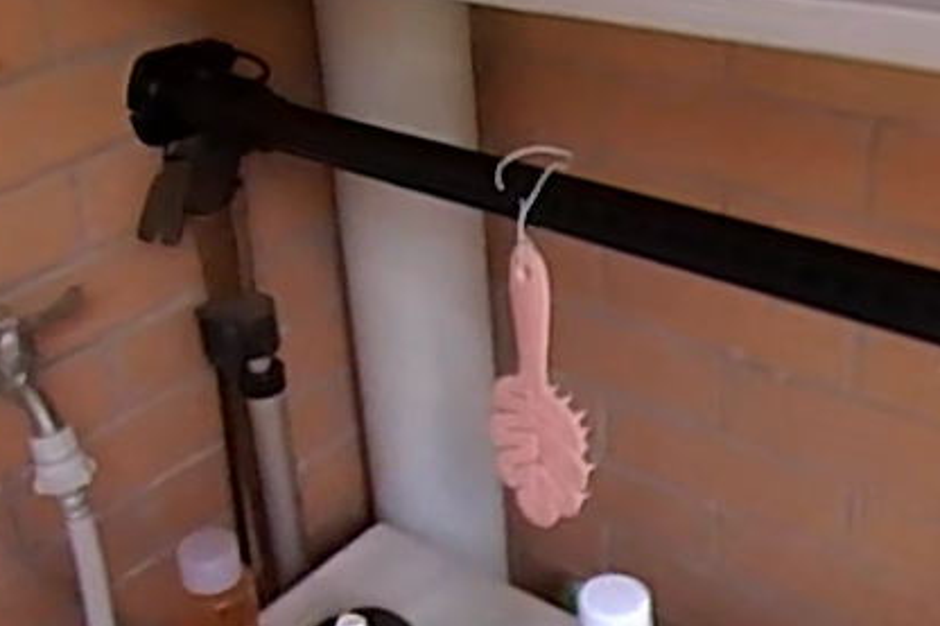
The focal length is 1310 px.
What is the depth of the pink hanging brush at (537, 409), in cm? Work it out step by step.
Edge pixels: (518, 236), (564, 519)
True span across the line of sight ≈ 16.1 cm
Span in the image = √((564 - 518)² + (519 - 236)²) = 287 px
Depth = focal length × true span / span in the image = 1310 × 16.1 / 287 = 73.5 cm
